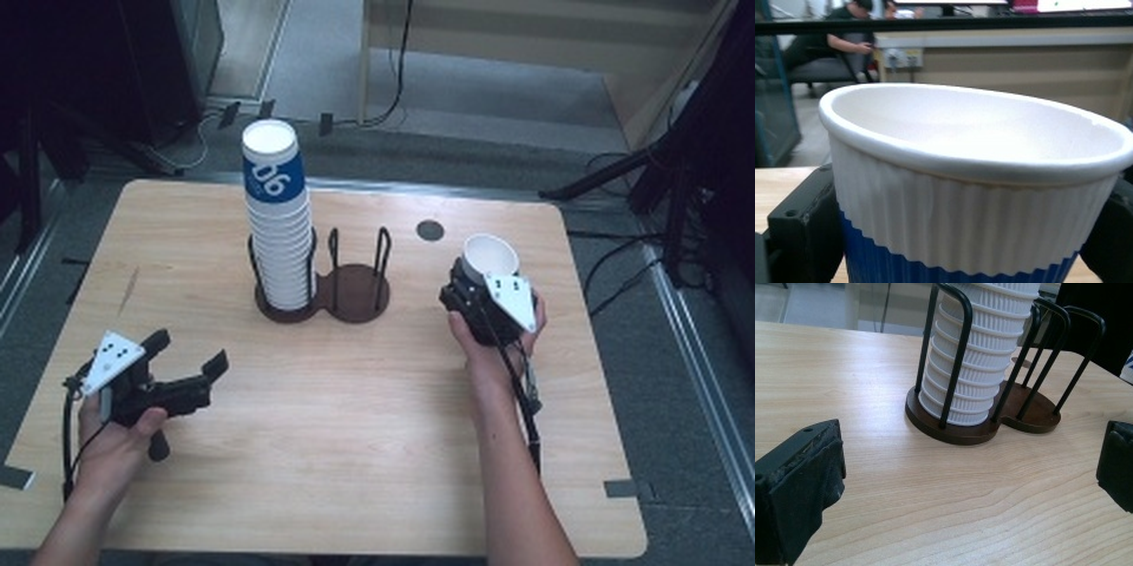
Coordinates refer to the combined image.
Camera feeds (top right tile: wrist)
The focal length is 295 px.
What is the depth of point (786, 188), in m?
0.326
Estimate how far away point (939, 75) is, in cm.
136.5
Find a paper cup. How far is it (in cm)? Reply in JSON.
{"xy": [972, 203], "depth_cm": 4.9}
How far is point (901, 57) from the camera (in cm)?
131.2
